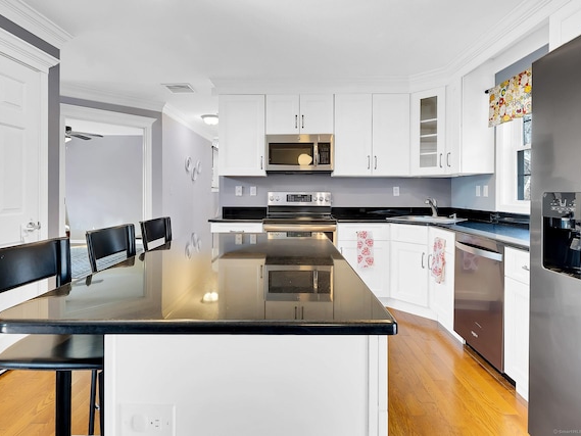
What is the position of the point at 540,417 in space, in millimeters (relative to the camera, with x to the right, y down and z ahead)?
(1017, 810, 1672)

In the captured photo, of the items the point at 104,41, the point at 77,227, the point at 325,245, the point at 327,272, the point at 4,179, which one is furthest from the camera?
the point at 77,227

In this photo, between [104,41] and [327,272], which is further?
[104,41]

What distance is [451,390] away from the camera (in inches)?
89.9

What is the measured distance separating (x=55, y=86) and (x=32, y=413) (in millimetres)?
2242

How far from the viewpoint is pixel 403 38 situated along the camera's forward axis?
3.11m

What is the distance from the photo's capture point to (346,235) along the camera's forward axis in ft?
12.7

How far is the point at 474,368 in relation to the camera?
259cm

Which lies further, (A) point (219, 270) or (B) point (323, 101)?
(B) point (323, 101)

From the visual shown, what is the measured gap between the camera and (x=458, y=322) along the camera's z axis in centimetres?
296

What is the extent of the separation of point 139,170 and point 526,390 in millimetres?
7859

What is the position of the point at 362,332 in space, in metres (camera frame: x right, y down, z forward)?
(0.13, 0.21, 0.73)

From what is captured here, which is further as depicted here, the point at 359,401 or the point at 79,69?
the point at 79,69

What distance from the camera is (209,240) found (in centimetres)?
195

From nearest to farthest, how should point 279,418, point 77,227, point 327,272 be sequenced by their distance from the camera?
point 279,418 < point 327,272 < point 77,227

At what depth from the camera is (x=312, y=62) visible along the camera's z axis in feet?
11.9

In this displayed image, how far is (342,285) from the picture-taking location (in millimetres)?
1021

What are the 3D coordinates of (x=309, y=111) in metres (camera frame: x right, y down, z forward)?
(0.20, -1.08, 4.12)

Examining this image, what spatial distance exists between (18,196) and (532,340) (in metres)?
3.01

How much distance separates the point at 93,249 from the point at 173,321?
98 cm

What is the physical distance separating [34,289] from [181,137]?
3731mm

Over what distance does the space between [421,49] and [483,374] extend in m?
2.48

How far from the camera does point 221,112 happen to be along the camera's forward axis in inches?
163
